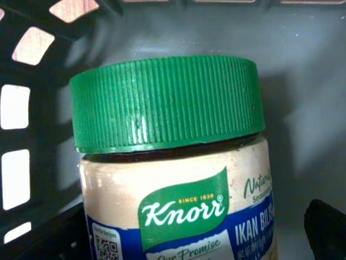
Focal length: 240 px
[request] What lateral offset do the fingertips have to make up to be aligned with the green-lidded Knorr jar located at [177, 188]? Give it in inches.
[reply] left by 0.2 inches
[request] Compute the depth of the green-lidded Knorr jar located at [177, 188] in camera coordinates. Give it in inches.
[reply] 2.4 inches
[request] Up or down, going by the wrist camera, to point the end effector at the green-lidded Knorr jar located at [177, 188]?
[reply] up
